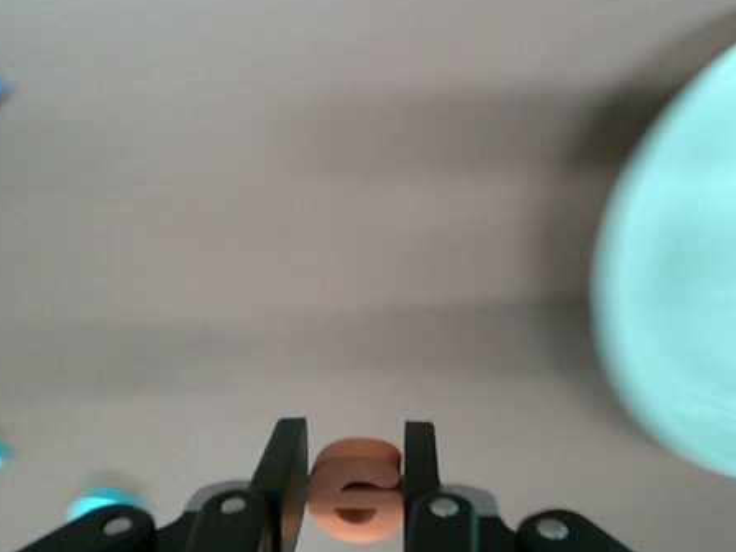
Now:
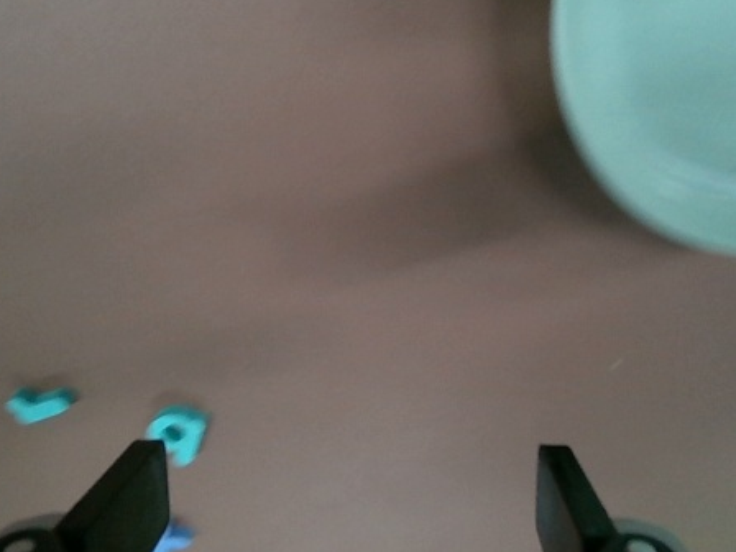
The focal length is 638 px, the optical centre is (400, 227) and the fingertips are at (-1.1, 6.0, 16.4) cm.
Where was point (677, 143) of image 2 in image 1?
[695, 353]
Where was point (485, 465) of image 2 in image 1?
out of view
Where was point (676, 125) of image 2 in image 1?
[699, 337]
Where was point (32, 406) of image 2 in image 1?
out of view
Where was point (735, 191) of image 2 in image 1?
[734, 408]
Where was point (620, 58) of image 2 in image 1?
[662, 260]
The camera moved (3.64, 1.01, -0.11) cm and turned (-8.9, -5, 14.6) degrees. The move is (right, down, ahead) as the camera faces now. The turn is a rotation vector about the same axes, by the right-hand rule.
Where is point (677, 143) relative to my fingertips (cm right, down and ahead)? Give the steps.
In image 1: (695, 353)
Lens distortion: small
Corrected for the turn = (695, 353) rotated by (8.9, 5, -14.6) degrees = (773, 169)
Parallax in x = 773 − 677 = 96 px
Pixels from centre = 773 − 400 = 373 px
Depth = (focal length × move right − pixels from centre × move ahead) / parallax = (638 × 3.64 − 373 × (-0.11)) / 96 = (2322.32 − (-41.03)) / 96 = 2363.35 / 96 = 24.6 cm
Right of the camera = (x − centre x) × depth / focal length = (677 − 400) × 24.6 / 638 = 10.7 cm
Down from the camera = (y − centre y) × depth / focal length = (143 − 227) × 24.6 / 638 = -3.2 cm
From the fingertips = (right, down, depth) − fingertips = (10.7, -3.2, 24.6) − (-1.1, 6.0, 16.4) = (11.8, -9.2, 8.2) cm
Is that point where the fingertips would close? no
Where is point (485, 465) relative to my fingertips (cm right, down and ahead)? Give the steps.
In image 1: out of view, so can't triangulate
Estimated depth ≈ 34.1 cm
Right of the camera = (x − centre x) × depth / focal length = (485 − 400) × 34.1 / 638 = 4.5 cm
Down from the camera = (y − centre y) × depth / focal length = (465 − 227) × 34.1 / 638 = 12.7 cm
From the fingertips = (right, down, depth) − fingertips = (4.5, 12.7, 34.1) − (-1.1, 6.0, 16.4) = (5.6, 6.7, 17.7) cm
Is that point where the fingertips would close? no
